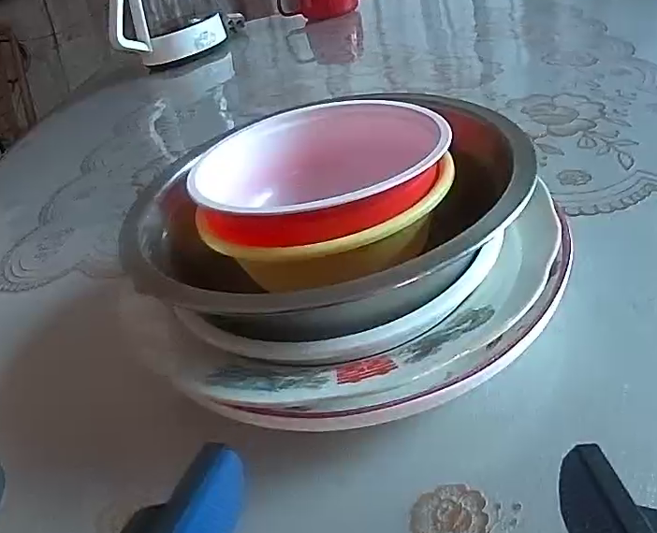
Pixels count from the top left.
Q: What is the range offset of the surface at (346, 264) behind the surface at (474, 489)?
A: Depth difference is 0.029 m.
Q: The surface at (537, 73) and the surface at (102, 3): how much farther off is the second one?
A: The surface at (102, 3) sits 1.507 m further back.
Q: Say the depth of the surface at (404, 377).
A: That's 0.186 m.
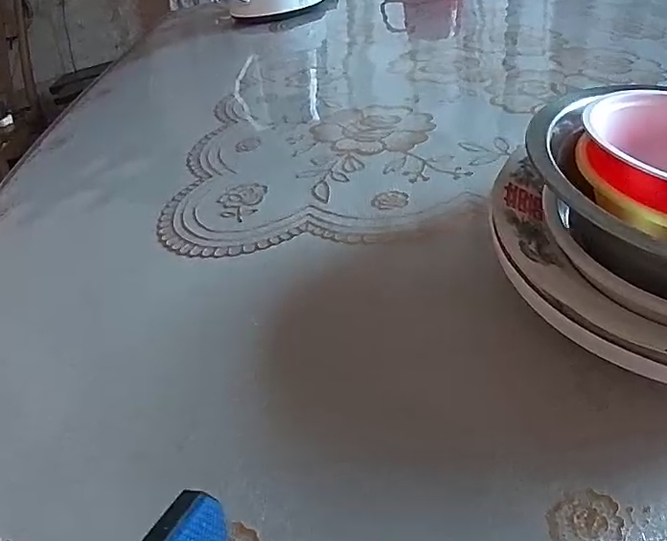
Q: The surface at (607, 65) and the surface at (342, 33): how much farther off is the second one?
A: The surface at (342, 33) sits 0.145 m further back.
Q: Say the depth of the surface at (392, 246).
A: That's 0.306 m.
